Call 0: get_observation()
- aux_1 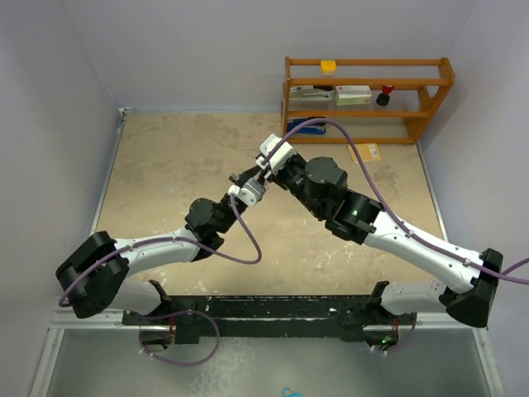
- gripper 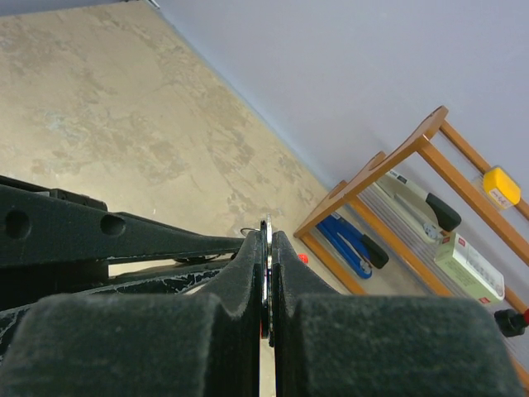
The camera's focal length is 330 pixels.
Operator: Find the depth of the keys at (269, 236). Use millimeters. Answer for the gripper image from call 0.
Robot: about 133 mm
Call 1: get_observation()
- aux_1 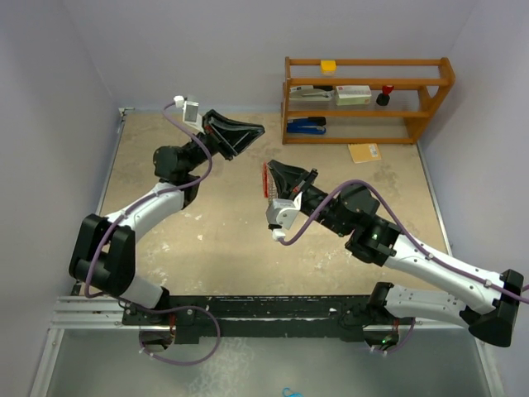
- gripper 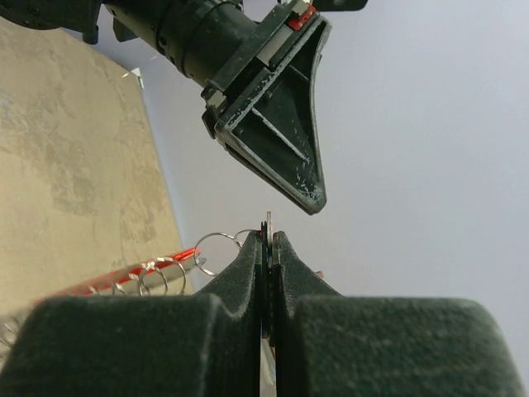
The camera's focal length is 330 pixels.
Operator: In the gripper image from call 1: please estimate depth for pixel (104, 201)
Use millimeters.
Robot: about 584 mm
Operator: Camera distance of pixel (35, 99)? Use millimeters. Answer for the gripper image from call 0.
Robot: about 495 mm
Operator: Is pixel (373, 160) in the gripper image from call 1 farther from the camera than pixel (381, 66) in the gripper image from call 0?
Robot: yes
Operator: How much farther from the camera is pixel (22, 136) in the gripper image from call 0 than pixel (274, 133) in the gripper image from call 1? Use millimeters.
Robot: 253 mm
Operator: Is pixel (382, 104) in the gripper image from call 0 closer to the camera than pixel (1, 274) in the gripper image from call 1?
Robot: no
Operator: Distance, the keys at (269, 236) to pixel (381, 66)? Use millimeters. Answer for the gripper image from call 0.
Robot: about 528 mm
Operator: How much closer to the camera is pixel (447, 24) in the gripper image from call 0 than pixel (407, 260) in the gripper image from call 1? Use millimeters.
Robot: 162 mm
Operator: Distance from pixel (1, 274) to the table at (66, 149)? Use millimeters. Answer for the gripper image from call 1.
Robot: about 237 mm
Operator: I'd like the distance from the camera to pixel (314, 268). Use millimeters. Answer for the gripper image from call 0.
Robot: about 590 mm
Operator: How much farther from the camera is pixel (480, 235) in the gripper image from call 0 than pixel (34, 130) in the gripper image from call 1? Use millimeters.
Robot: 97 mm
